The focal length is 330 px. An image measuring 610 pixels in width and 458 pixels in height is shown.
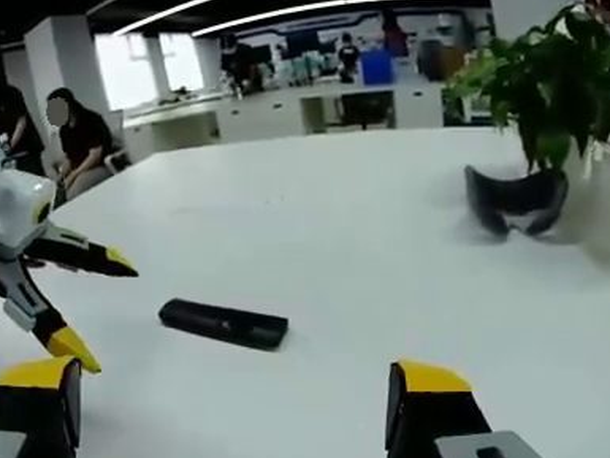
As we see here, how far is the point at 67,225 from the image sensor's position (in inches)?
26.27

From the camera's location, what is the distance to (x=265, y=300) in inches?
15.23

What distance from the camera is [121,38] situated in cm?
339.3

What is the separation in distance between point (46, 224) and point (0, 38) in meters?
4.04

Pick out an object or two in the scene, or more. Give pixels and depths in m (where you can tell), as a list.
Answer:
- remote (224, 322): 0.335 m
- plant (561, 81)
- table (355, 222): 0.532 m

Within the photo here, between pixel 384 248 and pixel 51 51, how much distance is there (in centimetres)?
360.4

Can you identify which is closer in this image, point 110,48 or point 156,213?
point 156,213

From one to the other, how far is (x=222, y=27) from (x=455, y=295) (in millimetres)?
5091

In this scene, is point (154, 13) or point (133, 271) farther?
point (154, 13)

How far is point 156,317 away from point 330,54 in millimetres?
4590

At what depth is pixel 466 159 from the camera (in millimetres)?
724

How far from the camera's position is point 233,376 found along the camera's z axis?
0.29 meters

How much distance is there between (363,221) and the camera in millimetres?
532

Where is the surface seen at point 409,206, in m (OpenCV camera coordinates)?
(0.180, -0.034, 0.552)

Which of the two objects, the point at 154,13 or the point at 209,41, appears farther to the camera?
the point at 209,41

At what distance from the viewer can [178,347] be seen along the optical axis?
323 mm

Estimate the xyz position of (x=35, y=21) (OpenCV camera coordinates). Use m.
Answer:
(-2.751, -2.238, 2.174)

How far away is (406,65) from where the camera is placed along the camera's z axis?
2634 mm
